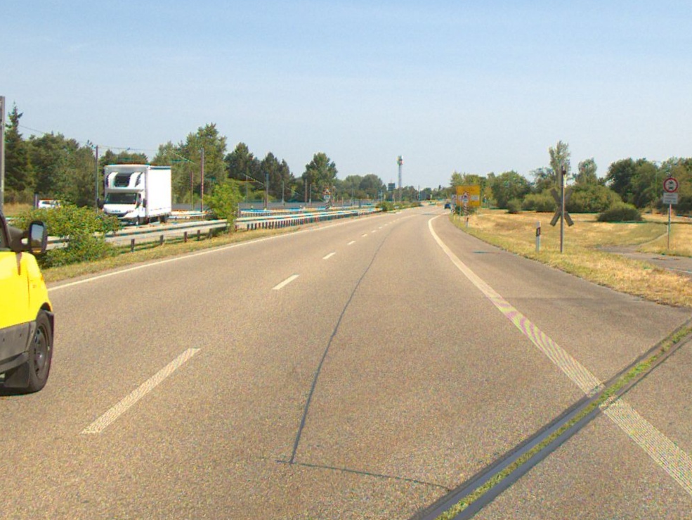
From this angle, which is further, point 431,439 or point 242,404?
point 242,404

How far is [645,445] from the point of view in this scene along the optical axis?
22.6 feet

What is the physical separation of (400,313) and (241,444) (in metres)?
7.70

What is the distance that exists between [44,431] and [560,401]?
3669 millimetres

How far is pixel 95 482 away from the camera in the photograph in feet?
19.8

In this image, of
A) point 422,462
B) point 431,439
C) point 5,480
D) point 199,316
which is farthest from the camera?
point 199,316

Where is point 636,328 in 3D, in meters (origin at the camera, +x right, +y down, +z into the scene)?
(3.31, 0.75, 12.90)

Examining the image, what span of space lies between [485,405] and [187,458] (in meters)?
2.46

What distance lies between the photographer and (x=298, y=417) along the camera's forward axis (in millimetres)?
7685

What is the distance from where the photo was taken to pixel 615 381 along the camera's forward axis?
9.15 m

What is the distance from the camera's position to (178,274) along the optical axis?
21.5 metres

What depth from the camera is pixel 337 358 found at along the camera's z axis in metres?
10.4

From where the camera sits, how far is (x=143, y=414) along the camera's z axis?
25.4 feet

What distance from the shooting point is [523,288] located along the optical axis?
18564mm

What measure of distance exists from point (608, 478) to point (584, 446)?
0.76 meters

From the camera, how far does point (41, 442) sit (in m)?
6.97

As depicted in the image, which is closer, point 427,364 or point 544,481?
point 544,481

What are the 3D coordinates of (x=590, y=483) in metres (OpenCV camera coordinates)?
(1.29, 1.12, 5.99)

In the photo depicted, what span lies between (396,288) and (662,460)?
12.0m

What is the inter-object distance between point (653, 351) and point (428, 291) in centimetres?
705

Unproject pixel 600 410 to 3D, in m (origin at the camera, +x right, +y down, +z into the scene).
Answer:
(1.79, 1.01, 7.98)

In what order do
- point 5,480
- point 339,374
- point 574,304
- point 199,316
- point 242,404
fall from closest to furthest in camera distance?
point 5,480 → point 242,404 → point 339,374 → point 199,316 → point 574,304

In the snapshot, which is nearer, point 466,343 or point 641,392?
point 641,392
